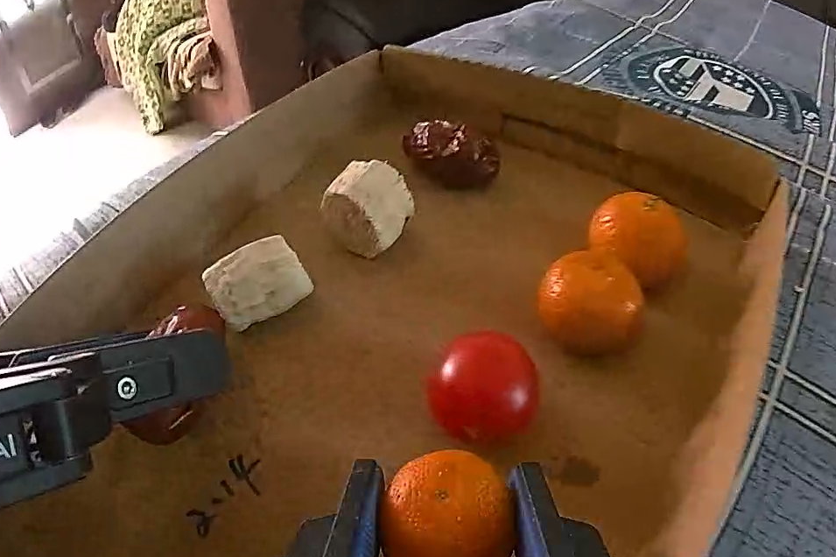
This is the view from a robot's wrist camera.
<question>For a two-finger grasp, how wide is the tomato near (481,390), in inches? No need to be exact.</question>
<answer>1 in.</answer>
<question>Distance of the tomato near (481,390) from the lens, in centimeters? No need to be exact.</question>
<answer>13 cm.</answer>
